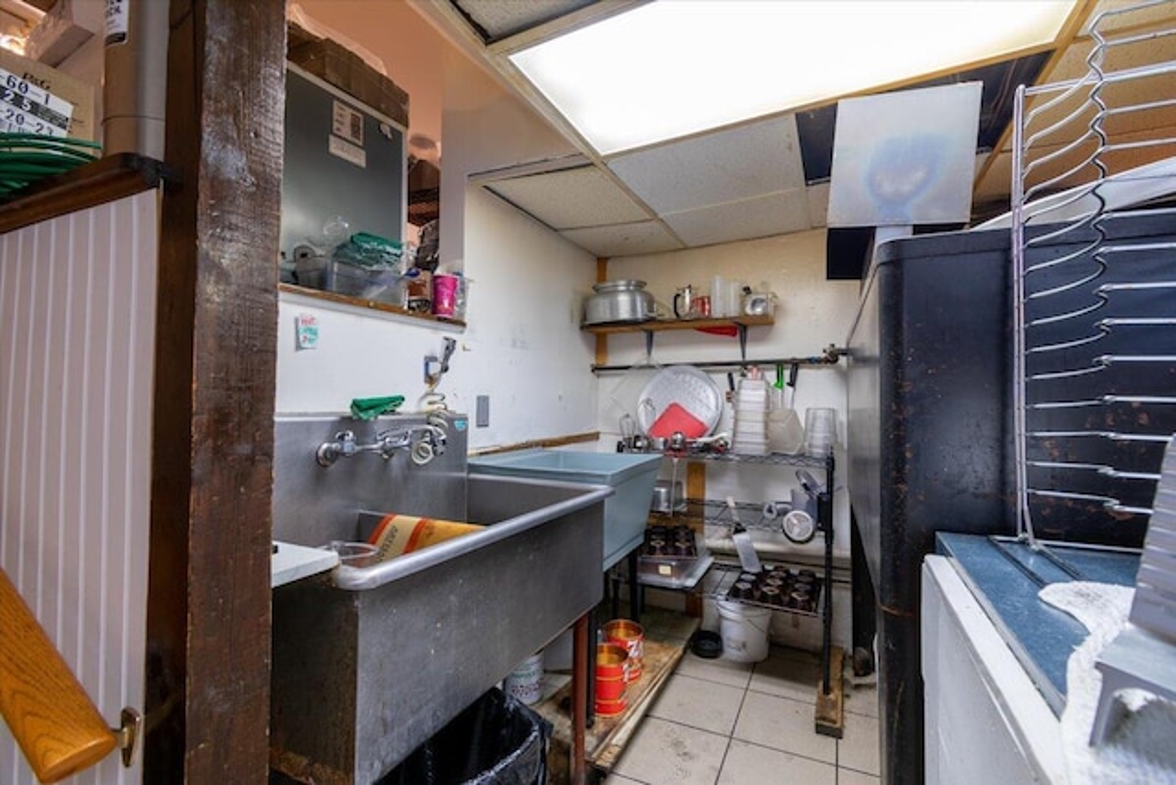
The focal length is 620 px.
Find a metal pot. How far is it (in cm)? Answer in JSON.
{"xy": [620, 302], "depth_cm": 307.8}
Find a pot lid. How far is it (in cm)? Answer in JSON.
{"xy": [680, 403], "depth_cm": 321.0}
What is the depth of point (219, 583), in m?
1.017
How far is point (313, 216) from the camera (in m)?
1.977
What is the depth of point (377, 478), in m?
1.945
